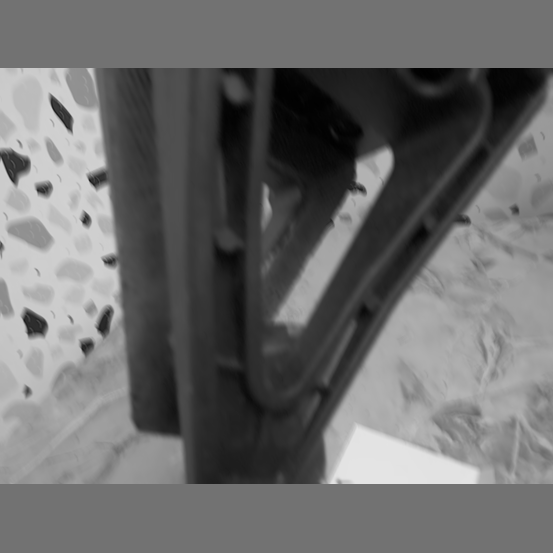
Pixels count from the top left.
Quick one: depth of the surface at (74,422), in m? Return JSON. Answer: {"estimate_m": 0.469}
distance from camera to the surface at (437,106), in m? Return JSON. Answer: {"estimate_m": 0.061}
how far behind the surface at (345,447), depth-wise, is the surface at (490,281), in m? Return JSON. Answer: {"estimate_m": 0.120}
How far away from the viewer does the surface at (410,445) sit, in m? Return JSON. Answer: {"estimate_m": 0.317}
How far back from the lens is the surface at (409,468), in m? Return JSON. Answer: {"estimate_m": 0.302}
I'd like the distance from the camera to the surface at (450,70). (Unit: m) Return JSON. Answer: {"estimate_m": 0.058}
